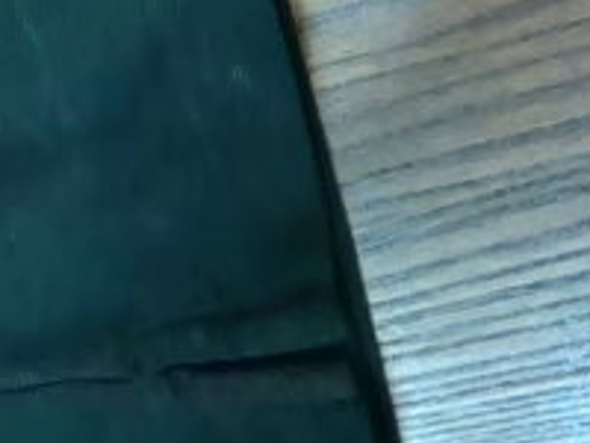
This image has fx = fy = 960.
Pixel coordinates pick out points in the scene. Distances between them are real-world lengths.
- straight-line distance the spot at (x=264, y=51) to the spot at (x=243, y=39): 0.4 cm
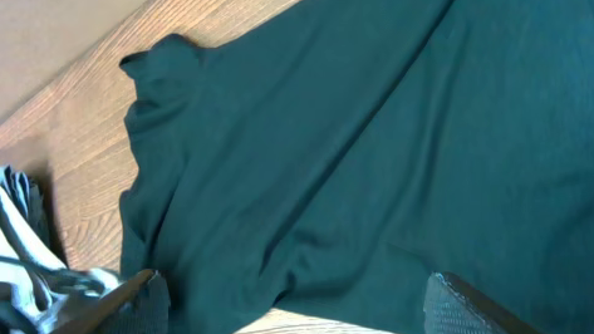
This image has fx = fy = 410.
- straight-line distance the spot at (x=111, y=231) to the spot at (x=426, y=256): 45.4 cm
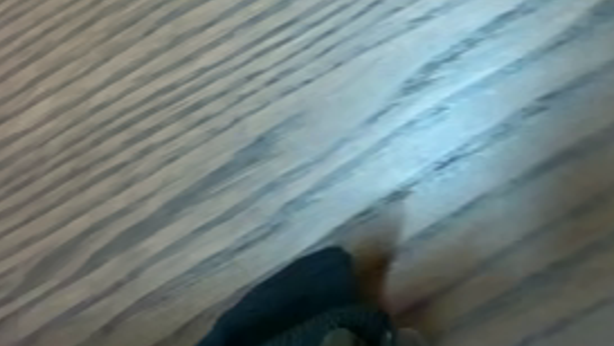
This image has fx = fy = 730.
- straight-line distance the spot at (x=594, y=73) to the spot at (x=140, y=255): 11.4 cm
